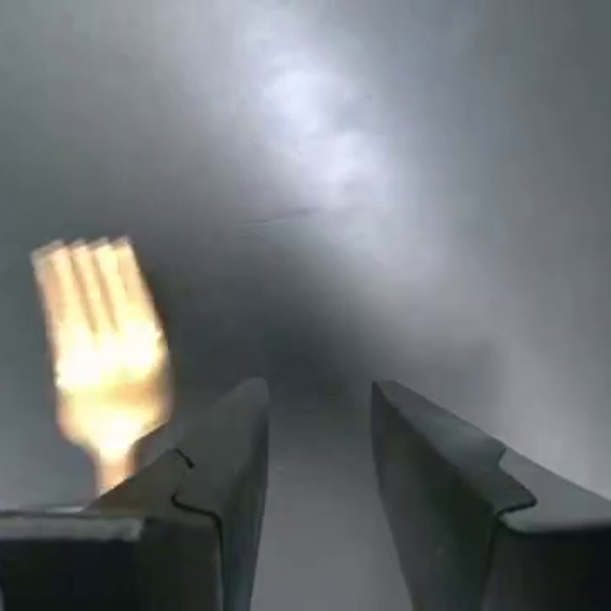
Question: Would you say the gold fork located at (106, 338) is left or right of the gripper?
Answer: Left.

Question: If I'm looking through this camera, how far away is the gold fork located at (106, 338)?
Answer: Approximately 5.4 in.

